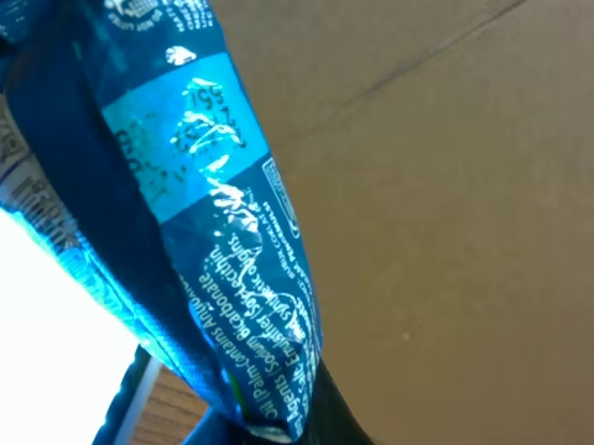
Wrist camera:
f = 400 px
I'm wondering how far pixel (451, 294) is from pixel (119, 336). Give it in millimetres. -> 223mm
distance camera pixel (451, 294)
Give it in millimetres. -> 276mm
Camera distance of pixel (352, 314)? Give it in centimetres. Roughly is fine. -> 29cm
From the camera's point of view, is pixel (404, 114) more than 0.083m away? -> yes
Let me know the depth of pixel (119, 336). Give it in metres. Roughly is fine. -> 0.12m
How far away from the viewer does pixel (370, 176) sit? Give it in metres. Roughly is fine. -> 0.20m
